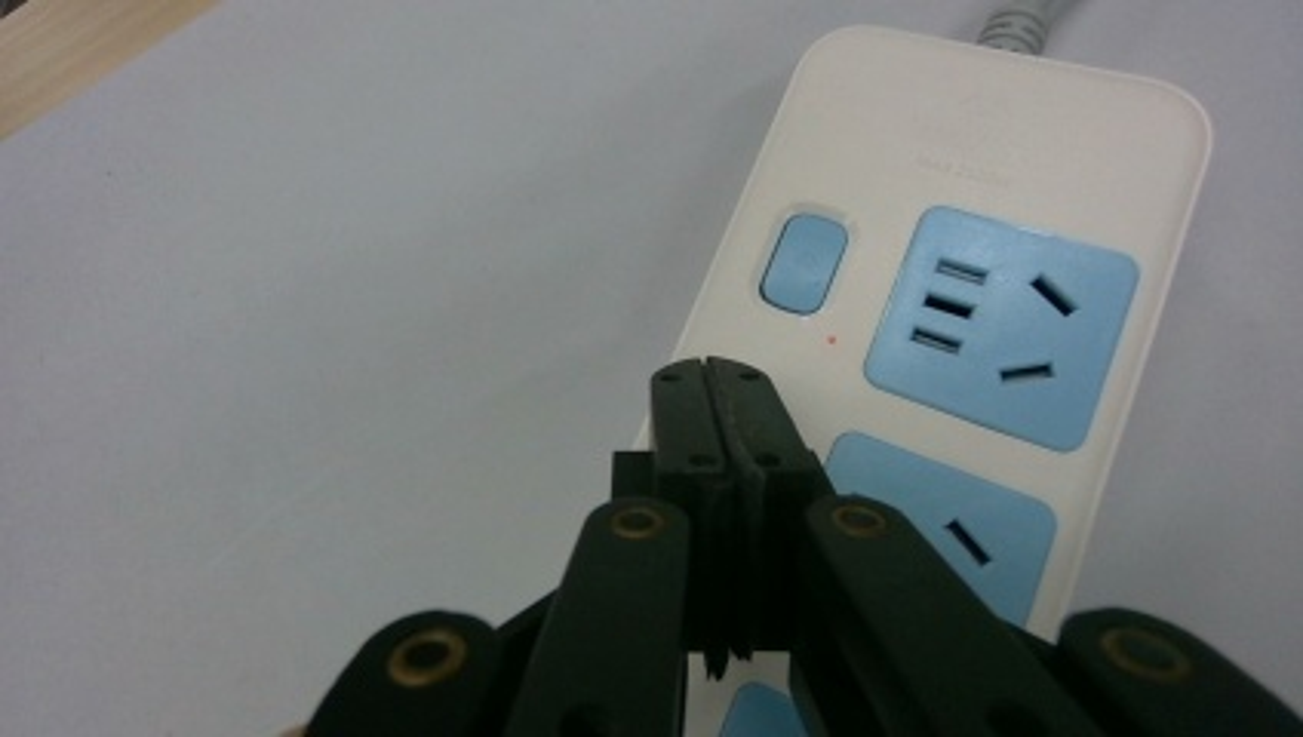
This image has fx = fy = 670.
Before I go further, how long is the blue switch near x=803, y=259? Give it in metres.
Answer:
0.018 m.
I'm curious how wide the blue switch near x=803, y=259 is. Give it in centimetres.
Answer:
Roughly 1.2 cm.
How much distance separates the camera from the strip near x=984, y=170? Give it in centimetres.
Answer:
It's 11.4 cm away.
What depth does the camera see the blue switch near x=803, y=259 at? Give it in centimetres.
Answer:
Roughly 11.8 cm from the viewpoint.
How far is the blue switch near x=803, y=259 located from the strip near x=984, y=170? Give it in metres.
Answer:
Somewhere around 0.034 m.
